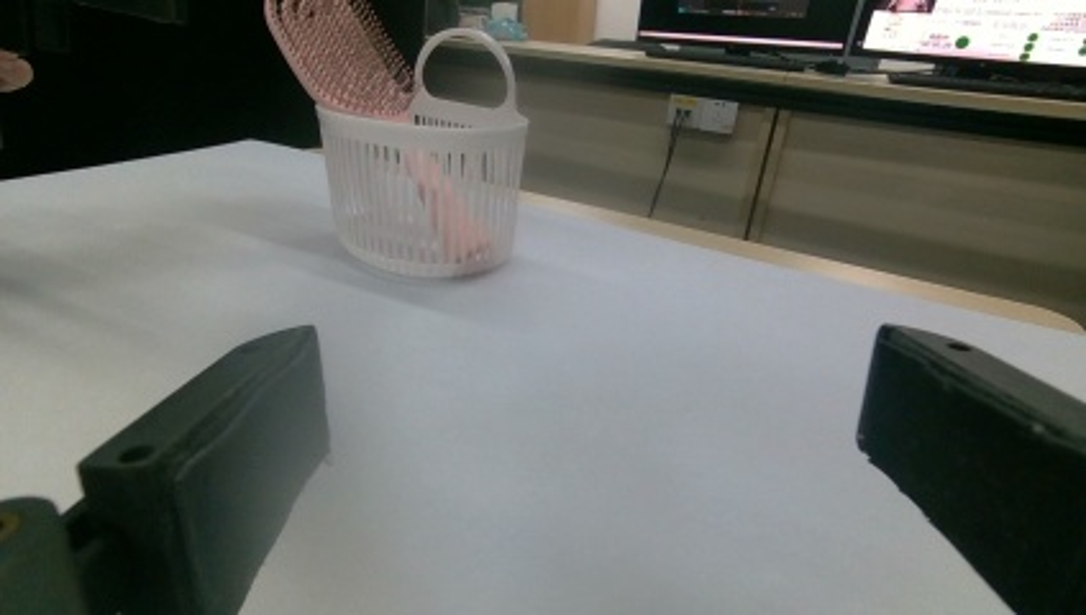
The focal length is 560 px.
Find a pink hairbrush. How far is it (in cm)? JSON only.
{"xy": [339, 49], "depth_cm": 36.3}
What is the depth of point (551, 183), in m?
1.692
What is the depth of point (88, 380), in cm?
24.1
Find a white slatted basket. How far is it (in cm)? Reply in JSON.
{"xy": [423, 193], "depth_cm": 31.5}
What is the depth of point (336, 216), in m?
0.365
